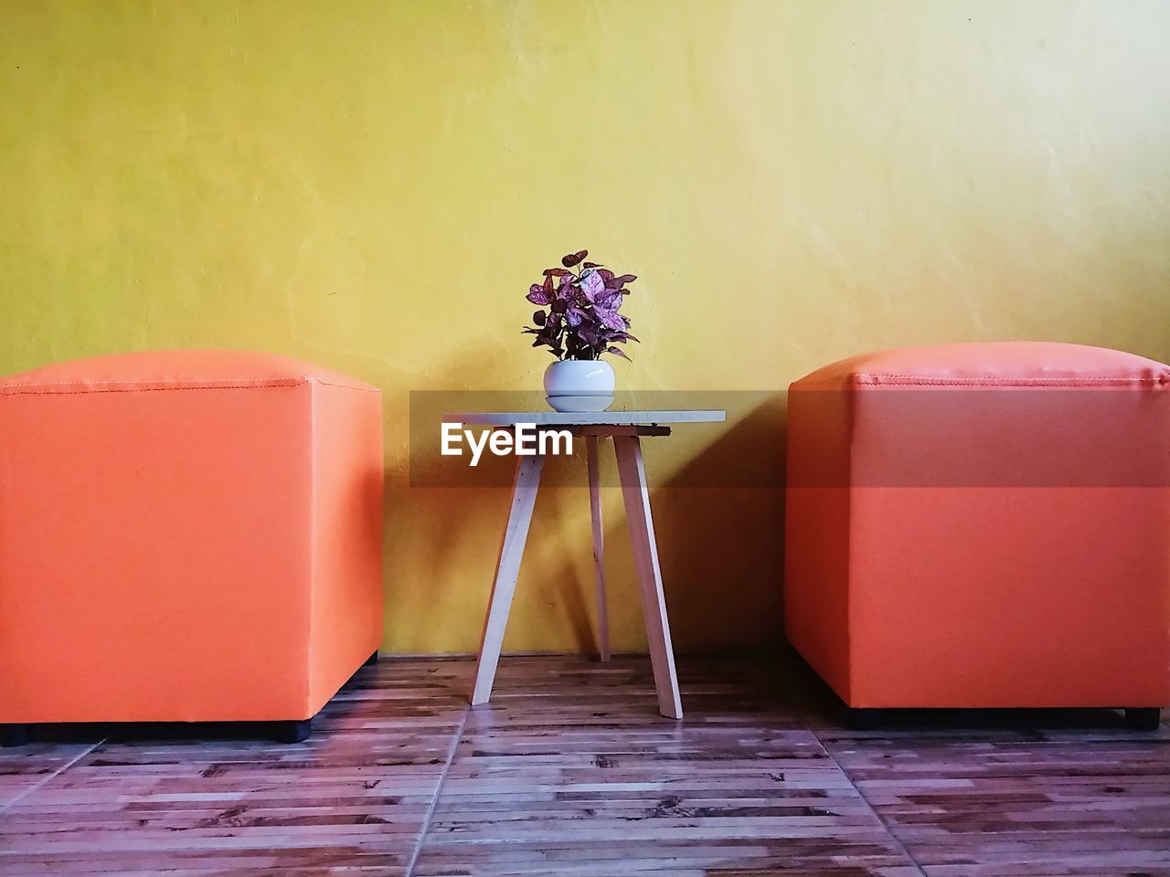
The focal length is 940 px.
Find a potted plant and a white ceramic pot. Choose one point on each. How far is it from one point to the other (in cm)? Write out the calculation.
Potted plant: at (580, 331), depth ≈ 131.8 cm
White ceramic pot: at (579, 385), depth ≈ 130.1 cm
Difference in the image plane ≈ 7.6 cm
Depth difference = 131.8 - 130.1 = 1.7 cm
Straight-line distance = √(difference in the image plane² + depth difference²) = √(7.6² + 1.7²) = 7.8 cm
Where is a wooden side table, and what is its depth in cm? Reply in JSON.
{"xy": [635, 518], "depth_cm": 124.9}
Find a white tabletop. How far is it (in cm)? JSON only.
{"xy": [591, 417], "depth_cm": 119.1}
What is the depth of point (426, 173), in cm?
151.3
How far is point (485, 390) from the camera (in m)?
1.522
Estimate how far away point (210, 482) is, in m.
1.129
